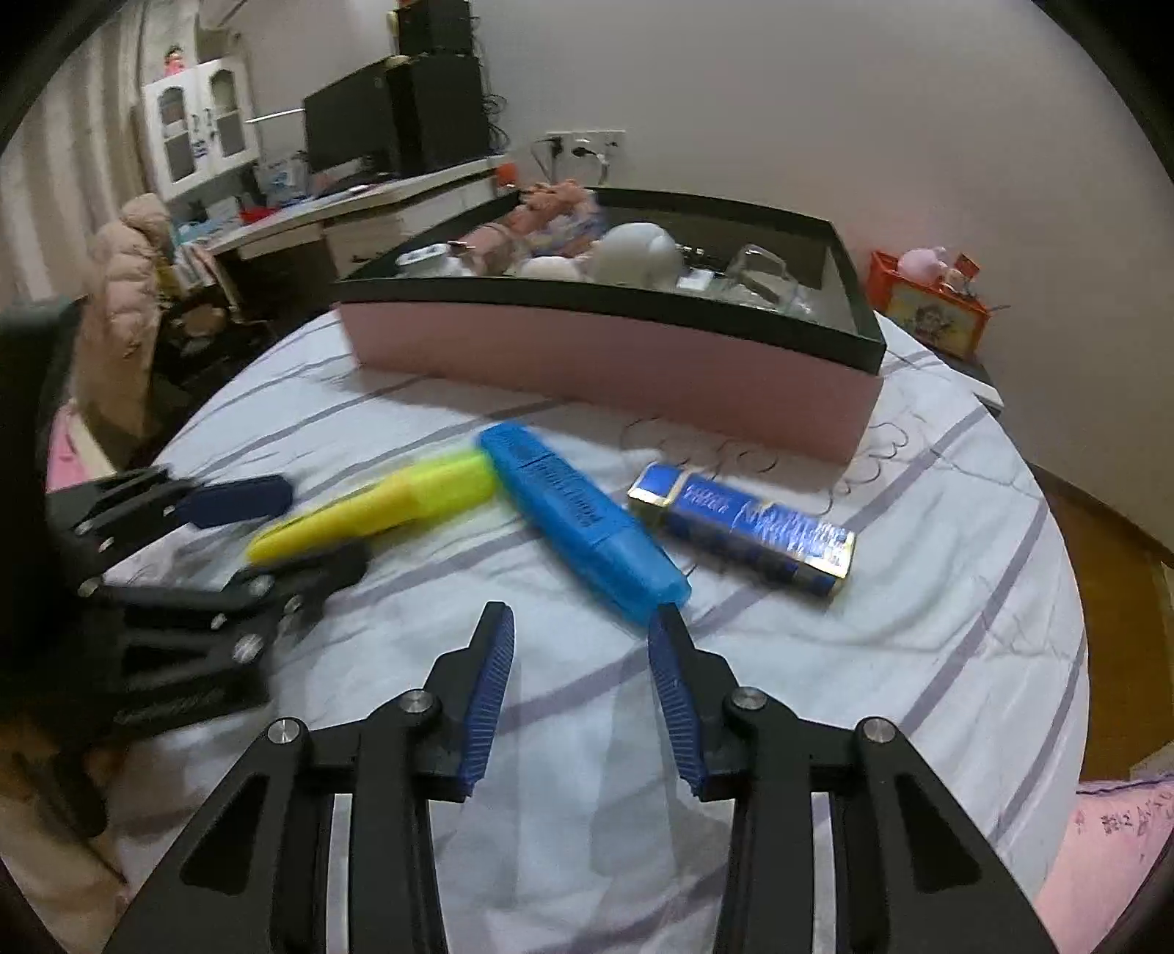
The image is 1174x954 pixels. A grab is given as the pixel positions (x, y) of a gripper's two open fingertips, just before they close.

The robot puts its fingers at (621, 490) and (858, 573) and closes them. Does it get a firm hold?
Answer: Yes

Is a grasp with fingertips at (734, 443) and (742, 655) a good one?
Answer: No

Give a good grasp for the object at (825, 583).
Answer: [[719, 579], [757, 489]]

